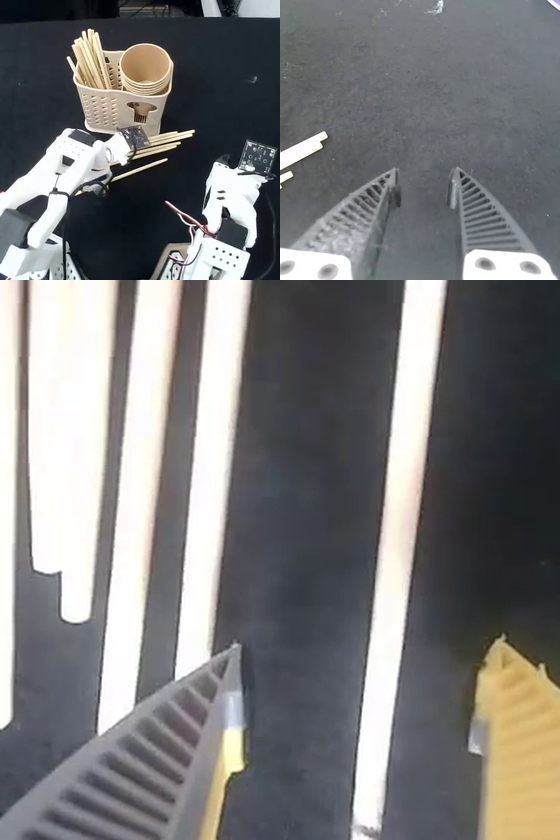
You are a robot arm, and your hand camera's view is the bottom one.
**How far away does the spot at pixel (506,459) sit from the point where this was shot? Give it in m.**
About 0.123m.

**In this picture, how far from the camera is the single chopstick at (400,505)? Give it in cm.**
About 12.7cm.

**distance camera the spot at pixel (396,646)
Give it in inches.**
About 5.4in.

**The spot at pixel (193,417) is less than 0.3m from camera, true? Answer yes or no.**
Yes.

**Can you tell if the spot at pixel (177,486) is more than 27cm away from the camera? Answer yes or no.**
No.

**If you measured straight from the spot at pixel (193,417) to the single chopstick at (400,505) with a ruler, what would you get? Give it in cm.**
About 3.7cm.

